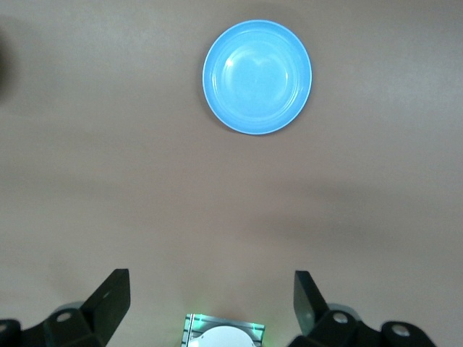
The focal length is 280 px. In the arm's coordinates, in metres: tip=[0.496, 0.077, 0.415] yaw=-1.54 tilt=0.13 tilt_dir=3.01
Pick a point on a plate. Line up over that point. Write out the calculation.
Plate: pixel (257, 69)
Going straight down, the gripper lands at: (230, 154)
Error right in the image ≈ 0.054 m
Error up in the image ≈ 0.162 m
Image right, in the arm's axes = (cos(yaw), sin(yaw)) = (cos(-1.54), sin(-1.54)) = (0.031, -1.000)
Image up, in the arm's axes = (-sin(yaw), cos(yaw)) = (1.000, 0.031)
Move = error right × image right + error up × image up = 0.054 × (0.031, -1.000) + 0.162 × (1.000, 0.031) = (0.164, -0.049) m
New position = tip + move = (0.496, 0.077) + (0.164, -0.049) = (0.660, 0.028) m
Length of the move = √(0.164² + (-0.049)²) = 0.171 m
Lined up to begin with (within 0.02 m)? 0.171 ≥ 0.02, so no
